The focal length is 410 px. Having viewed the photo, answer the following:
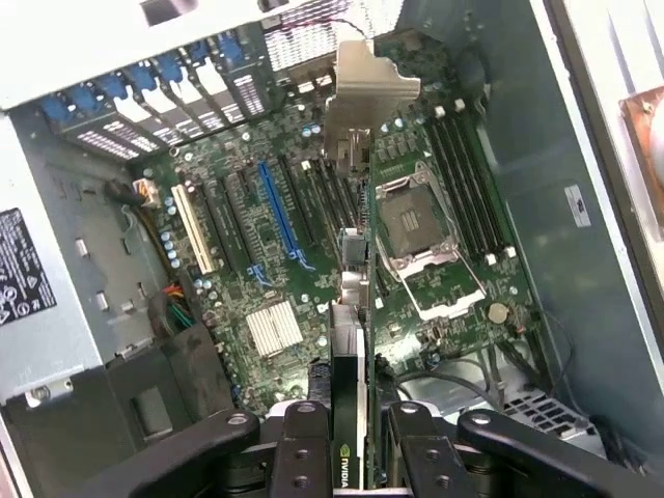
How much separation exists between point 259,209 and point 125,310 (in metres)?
0.152

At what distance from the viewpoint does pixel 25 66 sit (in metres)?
0.236

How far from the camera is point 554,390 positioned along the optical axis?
1.312 feet

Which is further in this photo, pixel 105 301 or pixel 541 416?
pixel 541 416

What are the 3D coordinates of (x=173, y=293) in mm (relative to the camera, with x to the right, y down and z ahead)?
(-138, 35, 358)

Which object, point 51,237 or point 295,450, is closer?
point 295,450

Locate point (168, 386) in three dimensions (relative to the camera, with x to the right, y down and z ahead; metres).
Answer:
(-0.109, 0.089, 0.273)

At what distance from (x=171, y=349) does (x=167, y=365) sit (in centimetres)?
1.6

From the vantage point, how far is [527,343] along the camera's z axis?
0.418 metres

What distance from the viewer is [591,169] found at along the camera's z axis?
0.250 metres

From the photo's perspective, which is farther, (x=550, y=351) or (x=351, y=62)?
(x=550, y=351)

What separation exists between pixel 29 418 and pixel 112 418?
5.0 centimetres

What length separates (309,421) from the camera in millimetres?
99

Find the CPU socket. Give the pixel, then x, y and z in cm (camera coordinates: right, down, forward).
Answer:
[425, 233], at (9.2, -1.9, 39.6)

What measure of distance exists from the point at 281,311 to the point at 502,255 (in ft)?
0.709

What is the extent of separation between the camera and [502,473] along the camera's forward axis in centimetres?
9.3

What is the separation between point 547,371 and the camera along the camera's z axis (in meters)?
0.416

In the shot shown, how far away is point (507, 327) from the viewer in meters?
0.401
